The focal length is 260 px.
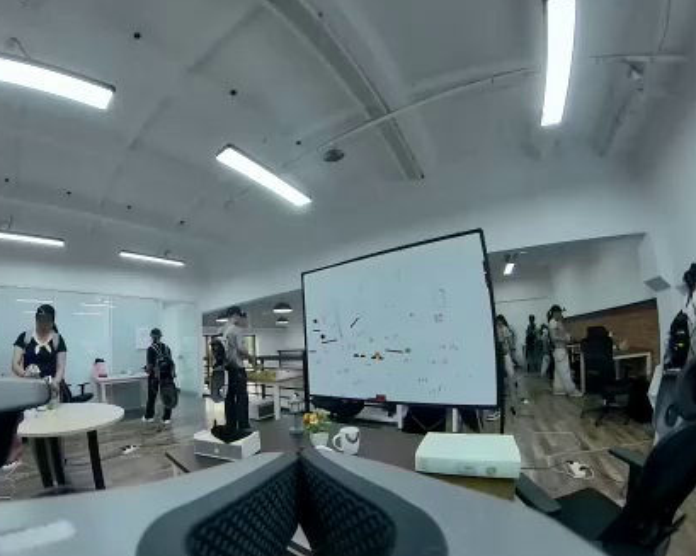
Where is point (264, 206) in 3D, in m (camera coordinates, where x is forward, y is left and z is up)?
(4.408, 1.427, 1.296)

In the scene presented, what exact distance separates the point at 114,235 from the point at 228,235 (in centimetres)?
243.1

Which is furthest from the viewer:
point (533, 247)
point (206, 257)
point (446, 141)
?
point (206, 257)

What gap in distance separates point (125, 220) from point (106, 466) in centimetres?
396.7

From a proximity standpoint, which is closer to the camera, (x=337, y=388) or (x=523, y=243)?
(x=337, y=388)

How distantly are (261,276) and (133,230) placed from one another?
9.388ft

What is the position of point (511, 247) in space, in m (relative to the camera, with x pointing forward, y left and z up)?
(2.921, -1.929, 0.411)

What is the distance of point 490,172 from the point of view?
3.188m

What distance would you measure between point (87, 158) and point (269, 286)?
11.483 feet

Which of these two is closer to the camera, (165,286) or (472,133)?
(472,133)

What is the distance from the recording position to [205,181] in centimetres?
351.1

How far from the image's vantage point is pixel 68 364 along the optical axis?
2.827 metres

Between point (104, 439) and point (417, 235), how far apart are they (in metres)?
5.019

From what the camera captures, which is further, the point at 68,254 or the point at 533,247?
the point at 68,254

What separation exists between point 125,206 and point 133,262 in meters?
1.419

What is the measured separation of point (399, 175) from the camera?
373.9 centimetres

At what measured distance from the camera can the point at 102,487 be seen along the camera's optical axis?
0.966m

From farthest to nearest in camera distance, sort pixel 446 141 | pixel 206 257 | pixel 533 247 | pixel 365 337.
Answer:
pixel 206 257 > pixel 446 141 > pixel 533 247 > pixel 365 337

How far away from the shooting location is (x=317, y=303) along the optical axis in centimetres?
175.8

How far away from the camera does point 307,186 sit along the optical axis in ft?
13.115

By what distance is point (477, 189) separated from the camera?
323.1 cm

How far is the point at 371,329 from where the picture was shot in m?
1.521

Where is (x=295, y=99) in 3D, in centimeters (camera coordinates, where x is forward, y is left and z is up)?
(247.0, 47.8, 187.9)
